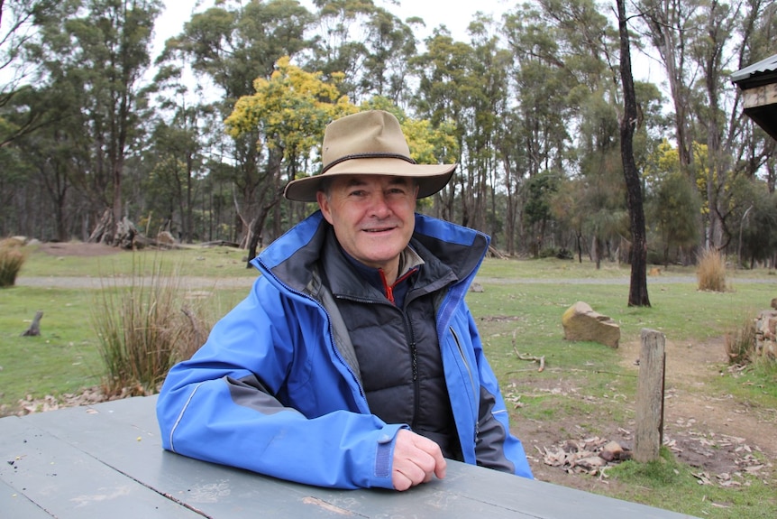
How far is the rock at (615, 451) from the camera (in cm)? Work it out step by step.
Edges: (599, 452), (631, 452)
Actual size ≈ 21.3 cm
Size in pixels = 631 - 599 = 32 px
Focal length ≈ 600 px
Distance from the camera = focal length × actual size / size in pixels = 600 × 21.3 / 32 = 399.4 cm
